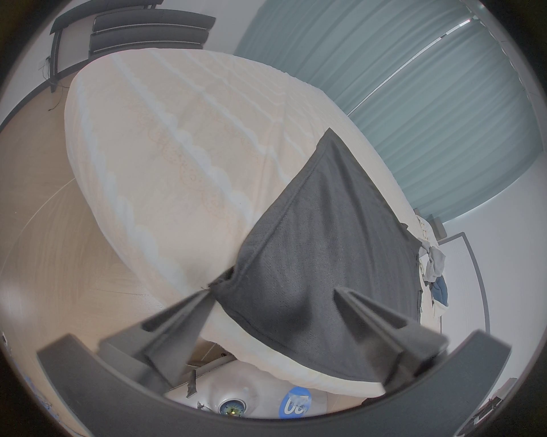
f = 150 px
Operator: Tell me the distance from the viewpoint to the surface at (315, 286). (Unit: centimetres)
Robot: 12.7cm
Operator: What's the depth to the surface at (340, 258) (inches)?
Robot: 6.2in
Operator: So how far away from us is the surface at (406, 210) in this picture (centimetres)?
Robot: 72.8cm
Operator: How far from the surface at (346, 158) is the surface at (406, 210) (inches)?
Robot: 31.4in
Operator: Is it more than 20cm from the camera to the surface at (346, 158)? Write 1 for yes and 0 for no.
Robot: 1
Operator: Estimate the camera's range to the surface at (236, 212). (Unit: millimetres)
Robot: 118mm
